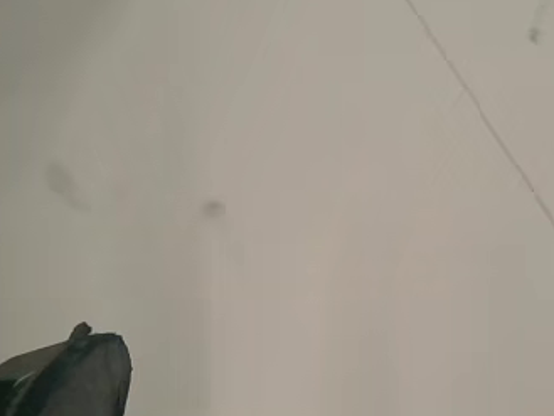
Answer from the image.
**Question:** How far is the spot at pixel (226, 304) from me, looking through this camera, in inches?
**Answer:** 8.6 inches

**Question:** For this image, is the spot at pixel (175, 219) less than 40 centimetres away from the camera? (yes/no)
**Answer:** yes

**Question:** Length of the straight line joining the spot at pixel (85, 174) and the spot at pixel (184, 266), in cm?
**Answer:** 4.4 centimetres

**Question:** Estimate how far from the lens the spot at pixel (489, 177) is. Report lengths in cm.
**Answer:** 29.2 centimetres

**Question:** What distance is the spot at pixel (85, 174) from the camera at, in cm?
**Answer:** 22.1 centimetres

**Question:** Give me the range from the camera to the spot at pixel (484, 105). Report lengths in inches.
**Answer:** 12.3 inches

